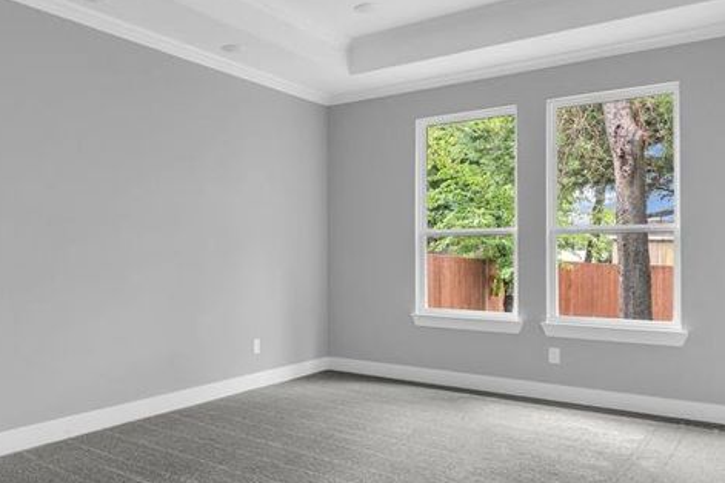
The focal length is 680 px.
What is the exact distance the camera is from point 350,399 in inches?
206

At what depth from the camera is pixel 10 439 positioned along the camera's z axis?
3480 millimetres

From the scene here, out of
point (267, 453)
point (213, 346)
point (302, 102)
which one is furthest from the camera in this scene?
point (302, 102)

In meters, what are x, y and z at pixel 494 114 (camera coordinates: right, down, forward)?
(1.03, -1.04, 5.83)

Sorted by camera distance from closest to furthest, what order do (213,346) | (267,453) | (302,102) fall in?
(267,453) → (213,346) → (302,102)

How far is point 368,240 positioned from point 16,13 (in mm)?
3609

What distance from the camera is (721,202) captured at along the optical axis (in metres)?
4.97

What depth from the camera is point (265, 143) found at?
18.7 feet

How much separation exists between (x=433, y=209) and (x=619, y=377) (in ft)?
6.39

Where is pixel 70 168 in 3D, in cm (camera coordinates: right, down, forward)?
(-180, -45, 392)

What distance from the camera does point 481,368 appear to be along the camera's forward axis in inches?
227

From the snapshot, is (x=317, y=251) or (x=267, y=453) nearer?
(x=267, y=453)

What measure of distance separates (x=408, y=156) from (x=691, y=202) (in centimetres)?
215

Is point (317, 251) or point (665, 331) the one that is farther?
point (317, 251)

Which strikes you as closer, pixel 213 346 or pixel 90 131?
pixel 90 131

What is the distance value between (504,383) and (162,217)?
300 centimetres

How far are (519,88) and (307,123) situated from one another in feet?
6.01

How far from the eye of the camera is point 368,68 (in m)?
5.59

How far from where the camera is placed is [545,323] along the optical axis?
5494 millimetres

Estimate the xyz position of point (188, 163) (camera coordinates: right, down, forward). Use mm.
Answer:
(-1293, -576, 4867)

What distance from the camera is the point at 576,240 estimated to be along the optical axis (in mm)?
5486

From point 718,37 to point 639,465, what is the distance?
9.50 ft

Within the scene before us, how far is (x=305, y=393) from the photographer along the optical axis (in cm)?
539
